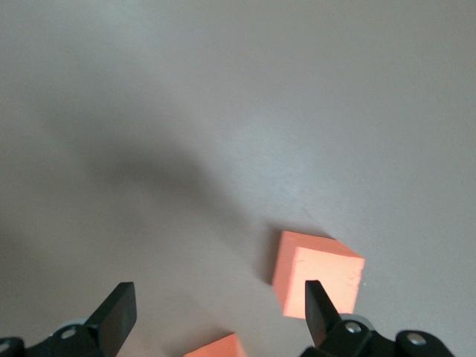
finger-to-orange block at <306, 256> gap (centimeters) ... 10
